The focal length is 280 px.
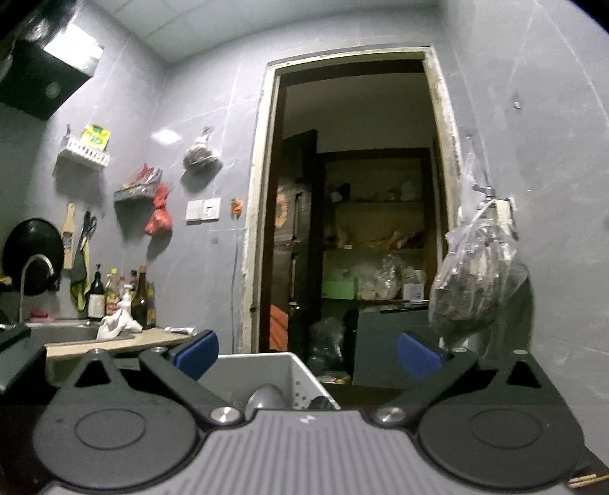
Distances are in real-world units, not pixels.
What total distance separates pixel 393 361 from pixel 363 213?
1328 millimetres

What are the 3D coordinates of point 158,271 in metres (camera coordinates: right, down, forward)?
(-0.668, 0.028, 1.136)

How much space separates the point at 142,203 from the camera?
3.981ft

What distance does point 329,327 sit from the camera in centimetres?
193.4

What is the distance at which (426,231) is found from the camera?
1960 millimetres

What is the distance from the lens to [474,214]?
0.671 metres

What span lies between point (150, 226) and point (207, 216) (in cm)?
29.2

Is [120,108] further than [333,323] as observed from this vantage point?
No

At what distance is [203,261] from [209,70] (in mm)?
1069

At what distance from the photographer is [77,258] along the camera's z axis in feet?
3.101

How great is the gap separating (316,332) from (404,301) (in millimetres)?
681

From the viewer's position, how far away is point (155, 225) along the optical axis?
3.591 ft

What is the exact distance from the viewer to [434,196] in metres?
1.927

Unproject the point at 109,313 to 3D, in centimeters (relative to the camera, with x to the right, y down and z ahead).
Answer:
(-88.6, 21.7, 102.4)

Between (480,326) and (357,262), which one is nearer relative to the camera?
(480,326)

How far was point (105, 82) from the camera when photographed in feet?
3.081

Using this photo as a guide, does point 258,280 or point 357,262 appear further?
point 357,262

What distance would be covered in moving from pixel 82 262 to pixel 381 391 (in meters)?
1.264

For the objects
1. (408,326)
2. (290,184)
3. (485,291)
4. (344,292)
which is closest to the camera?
(485,291)

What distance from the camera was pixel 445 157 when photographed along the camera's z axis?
85.4cm

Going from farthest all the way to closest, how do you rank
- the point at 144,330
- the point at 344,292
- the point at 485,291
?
the point at 344,292
the point at 144,330
the point at 485,291

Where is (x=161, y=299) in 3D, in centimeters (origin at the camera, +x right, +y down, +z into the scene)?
(-63.8, 15.1, 111.3)

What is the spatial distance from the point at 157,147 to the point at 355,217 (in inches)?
60.61
